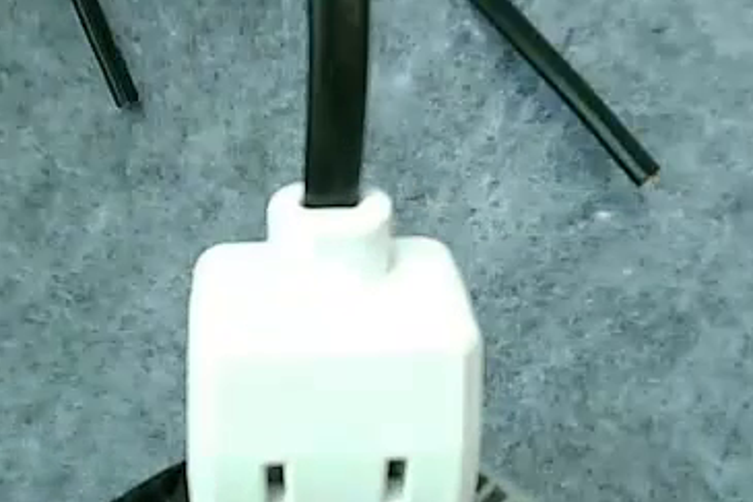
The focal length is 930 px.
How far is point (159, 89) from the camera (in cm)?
16.0
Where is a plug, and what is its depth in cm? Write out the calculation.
Pixel: (333, 327)
Endpoints: (188, 423), (479, 423)
Size in the image = 479 - 188 = 291 px
Physical size ~ 3.3 cm
Depth = focal length * physical size / size in the image = 930 * 3.3 / 291 = 10.5 cm
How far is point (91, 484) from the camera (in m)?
0.173
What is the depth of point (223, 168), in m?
0.161
